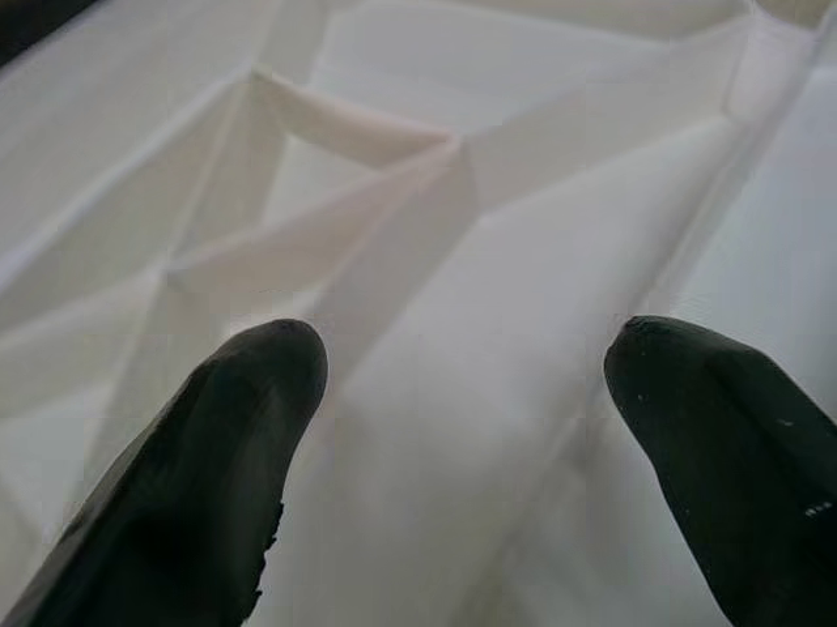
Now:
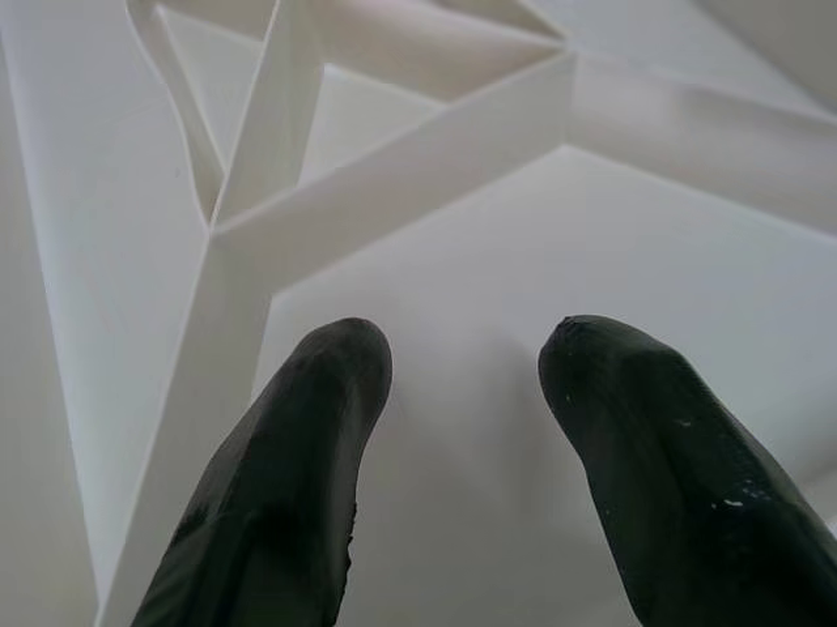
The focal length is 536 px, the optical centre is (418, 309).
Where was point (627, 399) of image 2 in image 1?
on the gripper
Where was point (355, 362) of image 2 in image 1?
on the gripper
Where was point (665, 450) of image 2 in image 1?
on the gripper
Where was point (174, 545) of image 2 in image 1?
on the gripper
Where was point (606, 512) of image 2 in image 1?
on the gripper
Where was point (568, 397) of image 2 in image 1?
on the gripper
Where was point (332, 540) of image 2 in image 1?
on the gripper
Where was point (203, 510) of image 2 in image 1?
on the gripper
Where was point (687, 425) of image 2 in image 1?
on the gripper
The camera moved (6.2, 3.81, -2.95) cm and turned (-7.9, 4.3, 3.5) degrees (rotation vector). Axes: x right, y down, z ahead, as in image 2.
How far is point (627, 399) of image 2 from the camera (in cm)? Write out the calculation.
In image 1: it moves with the camera, so can't triangulate
Depth by eye ~ 7.0 cm
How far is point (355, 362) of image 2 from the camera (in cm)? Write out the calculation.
In image 1: it moves with the camera, so can't triangulate
Depth by eye ~ 8.4 cm
